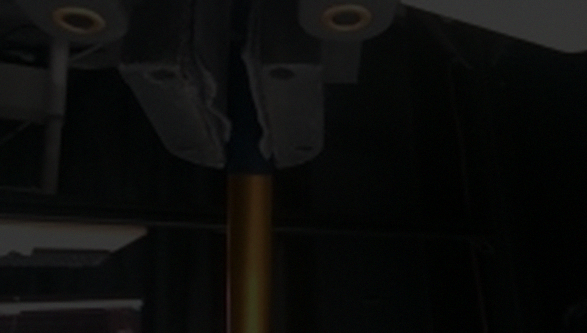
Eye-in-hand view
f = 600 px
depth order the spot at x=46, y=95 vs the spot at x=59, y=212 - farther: spot at x=46, y=95
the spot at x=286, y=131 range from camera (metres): 0.09
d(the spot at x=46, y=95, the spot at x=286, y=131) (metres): 1.67
